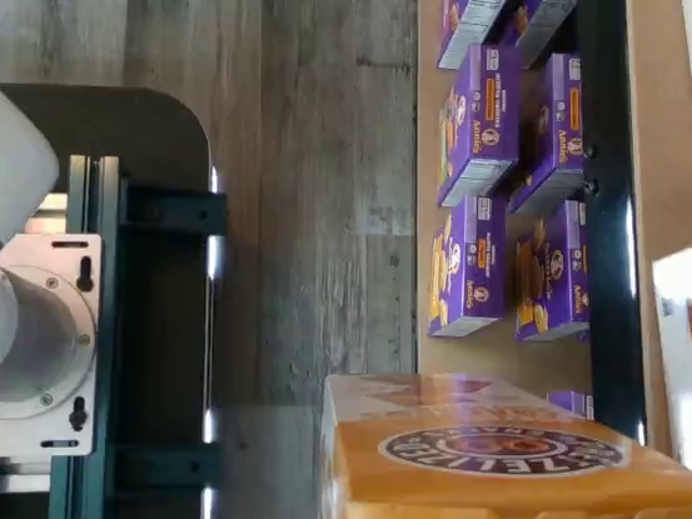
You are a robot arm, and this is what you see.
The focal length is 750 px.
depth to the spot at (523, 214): 41 in
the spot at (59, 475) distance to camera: 25 in
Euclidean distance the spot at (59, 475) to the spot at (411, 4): 34 in
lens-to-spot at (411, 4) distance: 47 in
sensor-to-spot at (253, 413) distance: 41 in
